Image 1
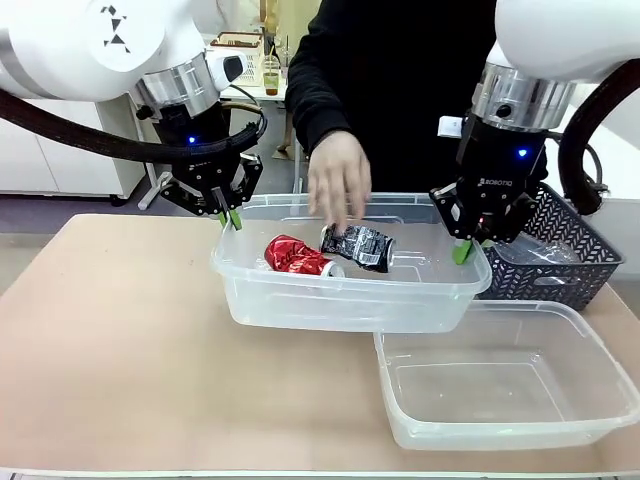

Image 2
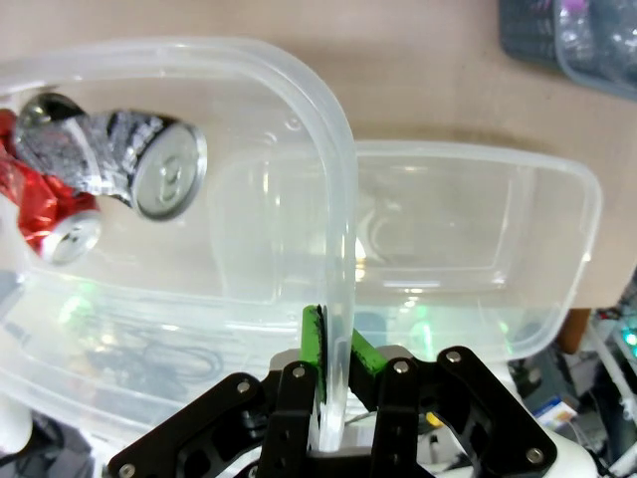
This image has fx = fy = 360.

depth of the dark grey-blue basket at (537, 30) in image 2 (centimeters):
19.0
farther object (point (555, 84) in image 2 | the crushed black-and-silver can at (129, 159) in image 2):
point (555, 84) in image 2
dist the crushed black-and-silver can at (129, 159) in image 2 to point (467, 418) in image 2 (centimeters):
16.6
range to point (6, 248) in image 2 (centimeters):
34.6
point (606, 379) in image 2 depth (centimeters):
160.0
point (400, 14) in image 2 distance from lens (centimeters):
26.5
